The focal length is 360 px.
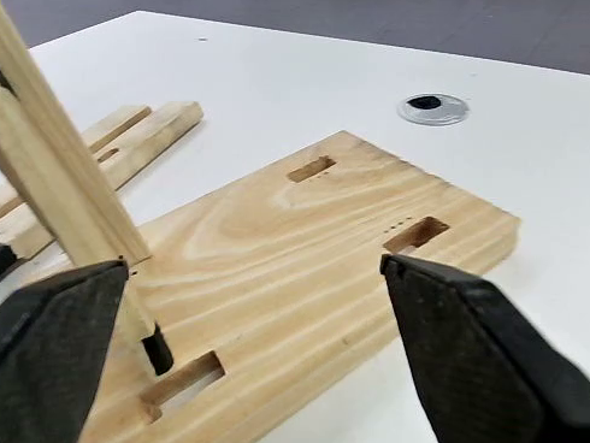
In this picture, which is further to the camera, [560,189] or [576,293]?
[560,189]

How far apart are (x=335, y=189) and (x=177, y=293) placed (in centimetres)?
11.4

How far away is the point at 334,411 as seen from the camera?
6.14 inches

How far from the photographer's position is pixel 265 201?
9.00 inches

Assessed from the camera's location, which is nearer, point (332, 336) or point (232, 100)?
point (332, 336)

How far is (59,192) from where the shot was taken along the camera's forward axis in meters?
0.112

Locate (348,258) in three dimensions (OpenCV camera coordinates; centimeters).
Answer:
(2.7, 1.9, 19.0)

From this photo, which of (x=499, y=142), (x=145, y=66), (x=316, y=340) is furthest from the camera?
(x=145, y=66)

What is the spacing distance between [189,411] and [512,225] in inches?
7.06

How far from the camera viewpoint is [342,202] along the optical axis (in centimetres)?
22.1

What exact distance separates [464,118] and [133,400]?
318 mm

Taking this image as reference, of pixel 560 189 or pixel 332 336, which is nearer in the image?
pixel 332 336

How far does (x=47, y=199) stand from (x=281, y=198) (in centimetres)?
13.9

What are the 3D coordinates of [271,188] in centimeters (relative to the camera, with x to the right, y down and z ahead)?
(-1.6, -2.1, 23.9)

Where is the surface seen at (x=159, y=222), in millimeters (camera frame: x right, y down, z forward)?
(-85, 1, 222)

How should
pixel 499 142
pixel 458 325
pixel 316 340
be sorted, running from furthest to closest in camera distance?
pixel 499 142 > pixel 316 340 > pixel 458 325

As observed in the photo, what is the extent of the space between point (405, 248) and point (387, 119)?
169 mm

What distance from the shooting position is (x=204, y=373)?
158 mm

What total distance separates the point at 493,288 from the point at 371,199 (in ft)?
0.495

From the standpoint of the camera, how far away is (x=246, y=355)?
0.154 meters

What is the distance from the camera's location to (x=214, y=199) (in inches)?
9.25

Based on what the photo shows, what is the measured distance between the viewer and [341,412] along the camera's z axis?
156mm

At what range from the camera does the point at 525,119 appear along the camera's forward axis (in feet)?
1.028
